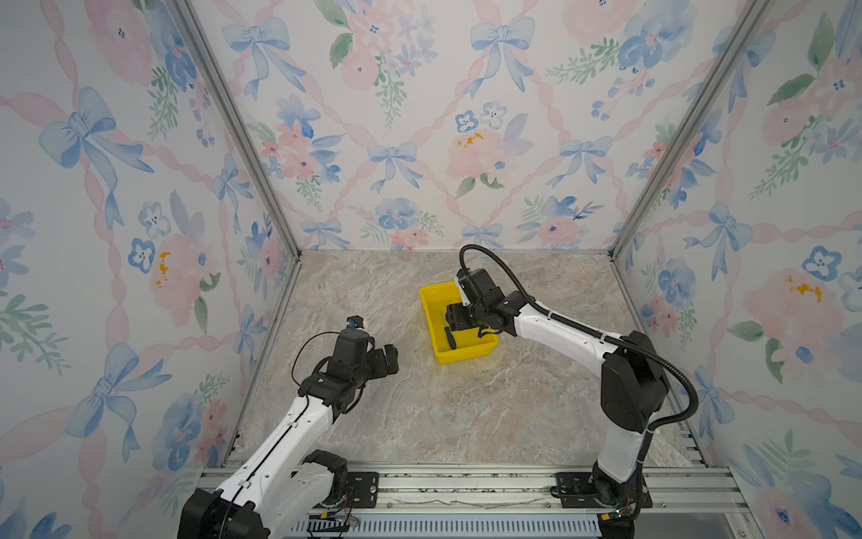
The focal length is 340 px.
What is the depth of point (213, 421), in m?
0.812
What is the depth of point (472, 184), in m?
1.054
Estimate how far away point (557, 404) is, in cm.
88.5
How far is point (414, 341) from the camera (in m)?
0.999
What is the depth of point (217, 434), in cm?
84.1
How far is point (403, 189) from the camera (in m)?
1.063
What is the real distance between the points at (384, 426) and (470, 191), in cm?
73.4
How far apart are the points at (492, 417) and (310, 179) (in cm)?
87.0
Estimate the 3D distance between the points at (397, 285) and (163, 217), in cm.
63.9
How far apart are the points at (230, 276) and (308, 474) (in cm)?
55.2
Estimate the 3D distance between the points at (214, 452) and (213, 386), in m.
0.167
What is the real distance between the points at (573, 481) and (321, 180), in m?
1.056
